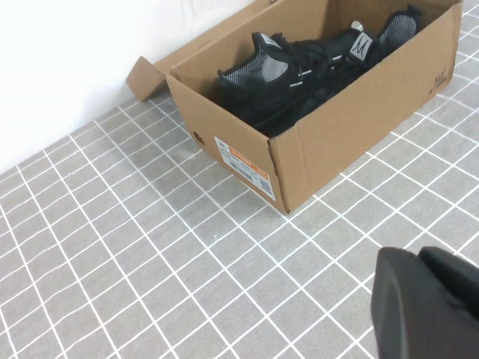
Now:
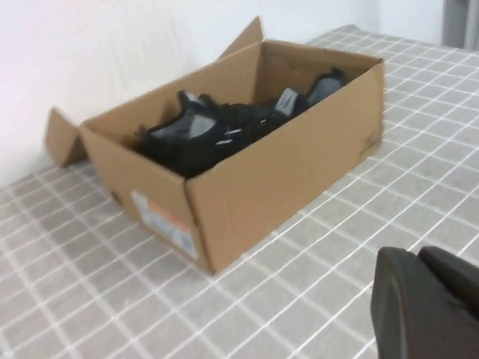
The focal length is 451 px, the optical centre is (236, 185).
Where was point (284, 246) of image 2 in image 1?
[351, 187]
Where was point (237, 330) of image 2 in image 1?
[311, 263]
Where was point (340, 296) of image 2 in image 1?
[403, 237]
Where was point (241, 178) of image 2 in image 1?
[315, 132]
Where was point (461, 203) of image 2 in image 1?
out of view
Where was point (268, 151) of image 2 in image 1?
[341, 105]
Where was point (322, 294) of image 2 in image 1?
[386, 234]
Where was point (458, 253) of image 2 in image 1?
out of view
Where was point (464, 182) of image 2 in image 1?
out of view
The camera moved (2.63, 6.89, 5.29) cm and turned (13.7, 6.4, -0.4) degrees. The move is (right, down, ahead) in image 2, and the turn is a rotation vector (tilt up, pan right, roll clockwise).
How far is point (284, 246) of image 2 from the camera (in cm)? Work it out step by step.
In image 1: (351, 187)
Lens distortion: small
Without the rotation = (351, 187) rotated by (-13.7, -6.4, 0.4) degrees = (301, 297)
Disparity in y = 297 - 246 = 51 px
Pixels from centre = 297 - 185 = 112 px
Depth = (focal length * move down - pixels from centre * move ahead) / disparity = (451 * 6.89 - 112 * 5.29) / 51 = (3107.39 - 592.48) / 51 = 2514.91 / 51 = 49.3 cm
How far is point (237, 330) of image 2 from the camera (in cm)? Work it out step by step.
In image 1: (311, 263)
Lens distortion: small
Without the rotation = (311, 263) rotated by (-13.7, -6.4, 0.4) degrees = (262, 380)
Disparity in y = 380 - 330 = 50 px
Pixels from centre = 380 - 185 = 195 px
Depth = (focal length * move down - pixels from centre * move ahead) / disparity = (451 * 6.89 - 195 * 5.29) / 50 = (3107.39 - 1031.55) / 50 = 2075.84 / 50 = 41.5 cm
